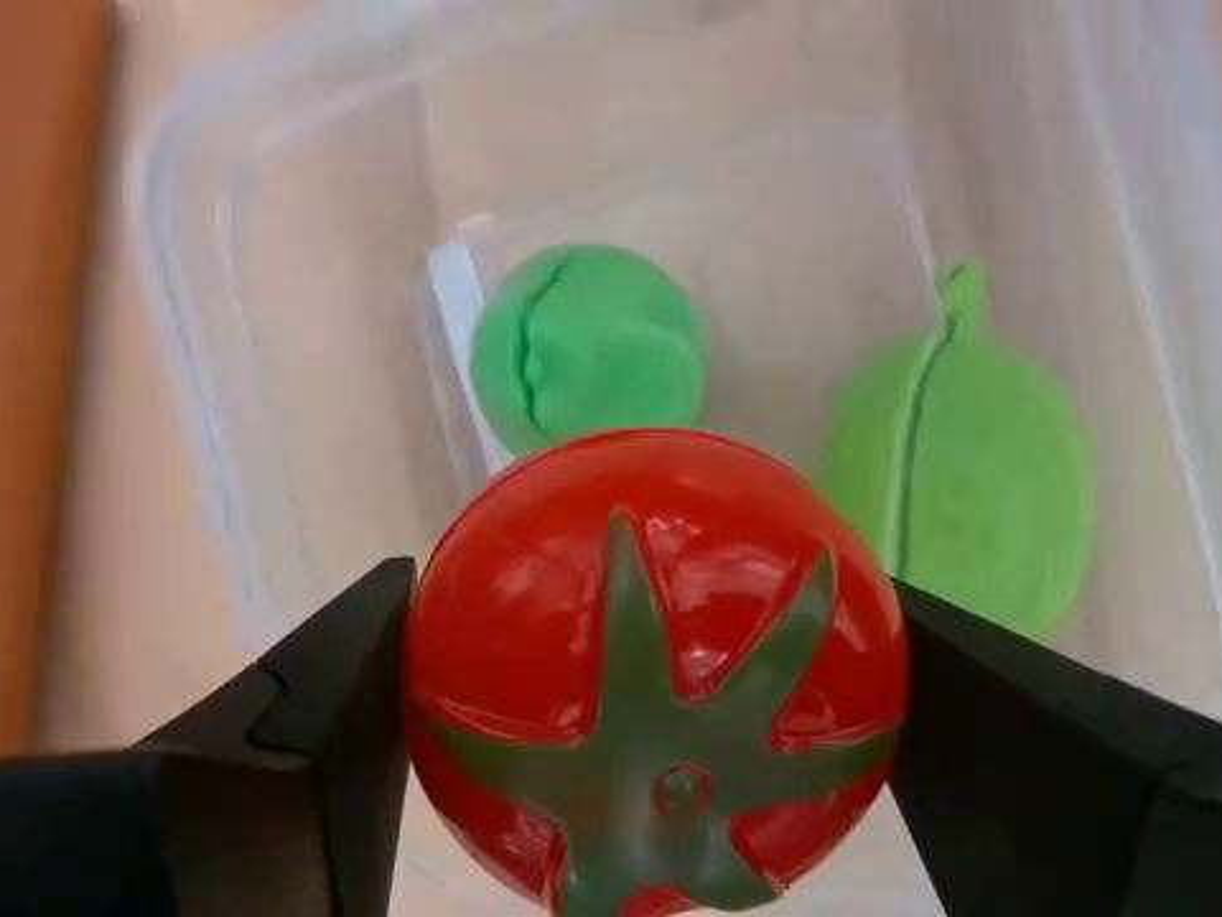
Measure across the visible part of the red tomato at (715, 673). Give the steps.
Physical span ≈ 5.0 cm
Edges: (406, 673), (905, 673)
Span in pixels = 905 − 406 = 499 px
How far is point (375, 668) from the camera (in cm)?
7.7
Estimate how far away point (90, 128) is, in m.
0.218
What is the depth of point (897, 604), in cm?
8.6
